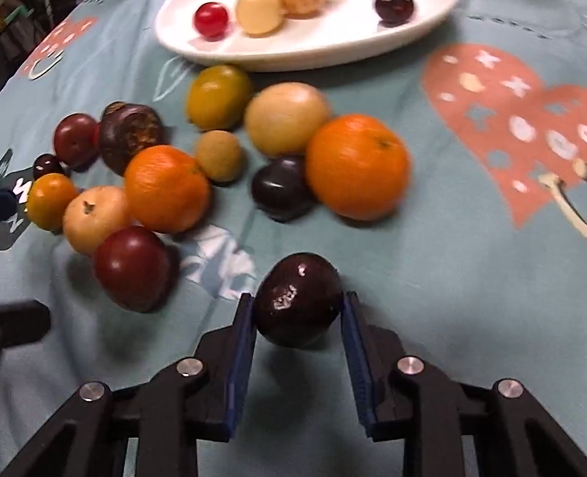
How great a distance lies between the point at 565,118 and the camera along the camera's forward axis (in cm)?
15.3

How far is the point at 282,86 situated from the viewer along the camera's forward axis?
0.529ft

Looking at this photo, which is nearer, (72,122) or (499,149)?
(499,149)

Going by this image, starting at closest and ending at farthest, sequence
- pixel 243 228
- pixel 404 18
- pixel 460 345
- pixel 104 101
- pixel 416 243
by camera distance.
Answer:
1. pixel 460 345
2. pixel 416 243
3. pixel 243 228
4. pixel 404 18
5. pixel 104 101

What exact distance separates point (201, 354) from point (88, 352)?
0.357ft

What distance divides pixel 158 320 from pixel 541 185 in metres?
0.210

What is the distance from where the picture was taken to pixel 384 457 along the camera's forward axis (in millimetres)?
112

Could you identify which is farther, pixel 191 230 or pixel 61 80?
pixel 61 80

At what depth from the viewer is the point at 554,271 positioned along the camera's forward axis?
125 mm

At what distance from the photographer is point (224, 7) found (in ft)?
0.710

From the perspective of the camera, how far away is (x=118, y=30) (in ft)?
0.996

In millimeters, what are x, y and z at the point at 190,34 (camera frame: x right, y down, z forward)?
(-88, -170, 237)

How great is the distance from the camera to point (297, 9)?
0.698 feet

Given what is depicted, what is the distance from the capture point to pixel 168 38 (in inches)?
8.28

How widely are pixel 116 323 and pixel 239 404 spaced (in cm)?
11.1

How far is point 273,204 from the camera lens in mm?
154

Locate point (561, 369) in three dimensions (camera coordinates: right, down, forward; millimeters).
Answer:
(118, 61, 106)

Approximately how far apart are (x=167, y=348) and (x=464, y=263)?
0.143 m

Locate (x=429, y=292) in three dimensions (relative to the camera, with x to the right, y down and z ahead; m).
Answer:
(0.059, 0.024, 0.137)

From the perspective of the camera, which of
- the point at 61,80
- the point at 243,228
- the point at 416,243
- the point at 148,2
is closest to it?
the point at 416,243

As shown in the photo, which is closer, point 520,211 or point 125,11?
point 520,211

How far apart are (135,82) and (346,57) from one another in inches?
6.90

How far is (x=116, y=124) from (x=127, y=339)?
0.394 ft
